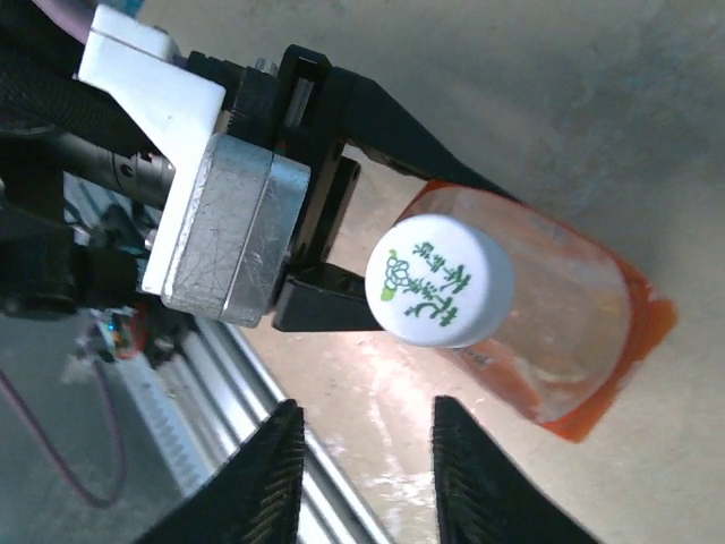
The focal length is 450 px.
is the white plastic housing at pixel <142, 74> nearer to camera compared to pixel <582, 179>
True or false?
true
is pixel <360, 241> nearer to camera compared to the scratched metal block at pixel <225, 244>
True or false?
false
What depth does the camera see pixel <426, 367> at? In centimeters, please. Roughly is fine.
31 centimeters
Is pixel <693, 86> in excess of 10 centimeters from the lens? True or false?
true
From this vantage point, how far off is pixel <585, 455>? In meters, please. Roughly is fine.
0.26 meters
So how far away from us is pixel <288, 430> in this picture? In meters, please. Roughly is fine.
0.09 meters
